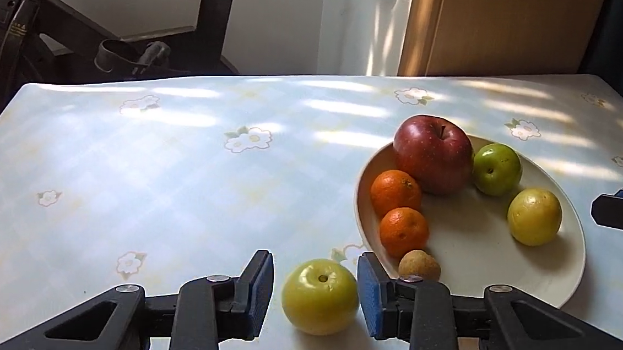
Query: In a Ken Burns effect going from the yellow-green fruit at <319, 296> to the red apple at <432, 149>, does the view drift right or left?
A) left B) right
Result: B
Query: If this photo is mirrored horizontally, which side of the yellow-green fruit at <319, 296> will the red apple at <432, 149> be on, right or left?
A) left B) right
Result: A
